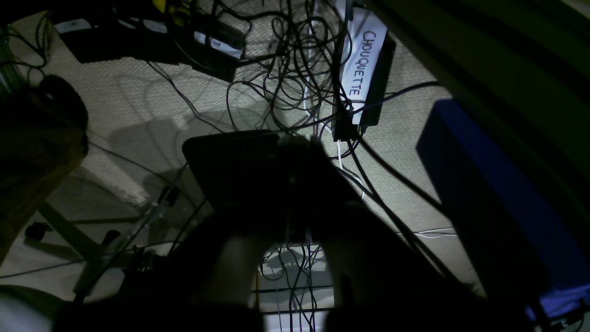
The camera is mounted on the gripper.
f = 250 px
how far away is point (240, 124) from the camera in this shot about 513 millimeters
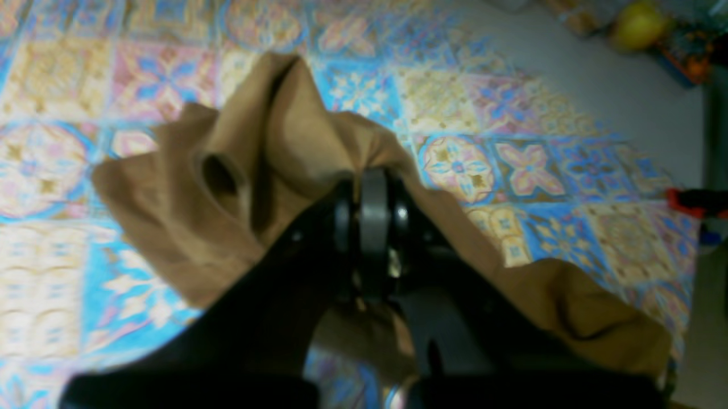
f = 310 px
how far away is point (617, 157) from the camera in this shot about 394 millimeters
